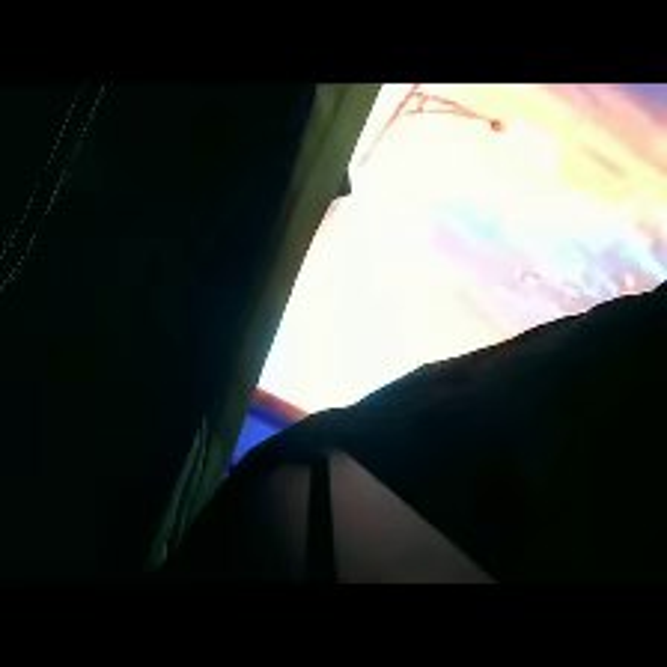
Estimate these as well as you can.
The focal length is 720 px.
Operator: How much is the distance from the spot at pixel [132, 150] to the spot at pixel [40, 367]? (in cm) Return JSON.
Robot: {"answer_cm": 8.3}
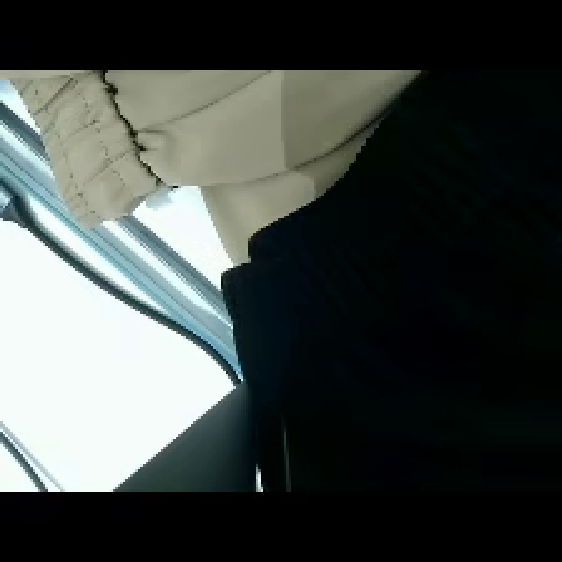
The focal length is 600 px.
Operator: How much is the distance from the spot at pixel [332, 184] to the spot at pixel [51, 96]? (in cm) Return JSON.
Robot: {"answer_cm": 12.3}
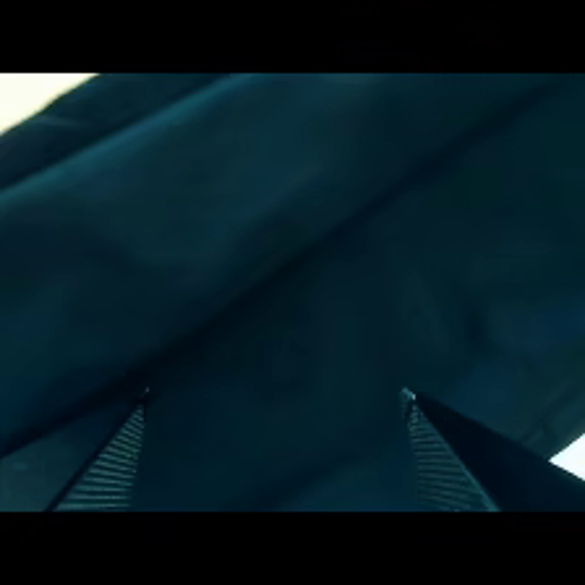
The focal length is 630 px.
Operator: How much is the distance from the spot at pixel [27, 105] to the spot at pixel [359, 236]? (in cm) Return JSON.
Robot: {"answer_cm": 13.1}
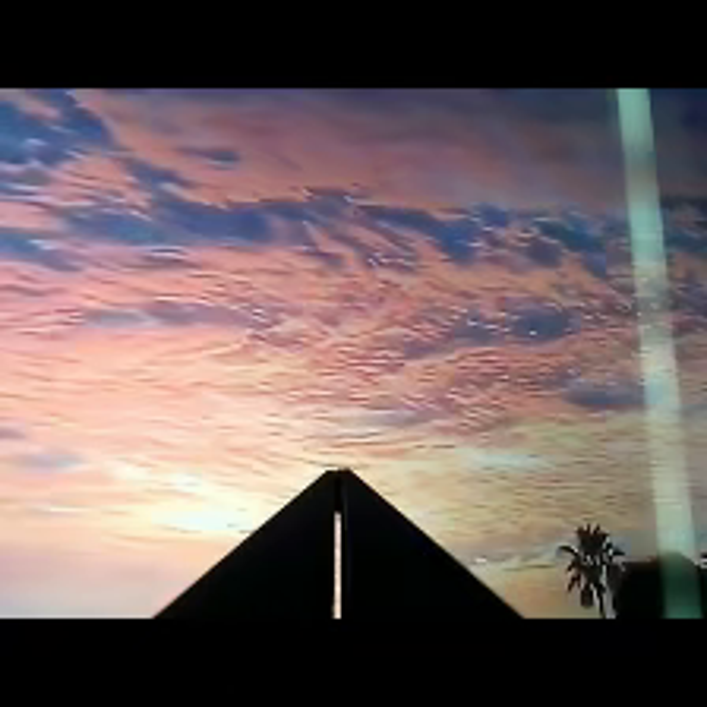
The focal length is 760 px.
Operator: How much is the distance from the spot at pixel [525, 143] to the spot at pixel [238, 329]? (in cm) Return JSON.
Robot: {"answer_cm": 25.4}
